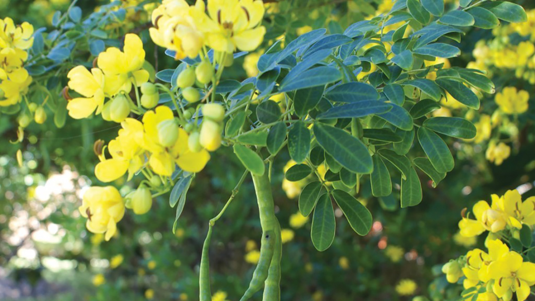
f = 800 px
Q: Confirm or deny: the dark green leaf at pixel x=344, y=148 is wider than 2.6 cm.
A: no
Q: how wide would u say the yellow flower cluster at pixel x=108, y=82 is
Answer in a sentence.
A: That'd be about 3.8 cm.
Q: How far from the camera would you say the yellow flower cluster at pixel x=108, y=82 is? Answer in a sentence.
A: I'd estimate 43.7 cm.
